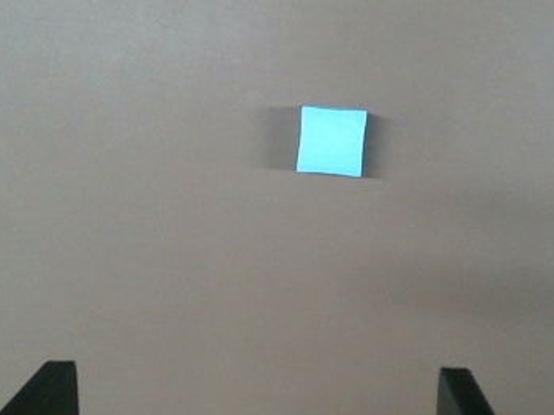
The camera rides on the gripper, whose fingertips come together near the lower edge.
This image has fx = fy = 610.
**Going by the picture from the wrist, should the gripper shift up or shift down to point at the blue block @ (332, 141)?**
Judging by the wrist camera, the tool tip reaches alignment with the blue block @ (332, 141) by moving up.

**If you want to line up with the blue block @ (332, 141), is it a left or a right move?**
Relative to the gripper, the blue block @ (332, 141) is on the right.

**gripper pushed 20 inches where it points... still short of the blue block @ (332, 141)? True or false?**
false

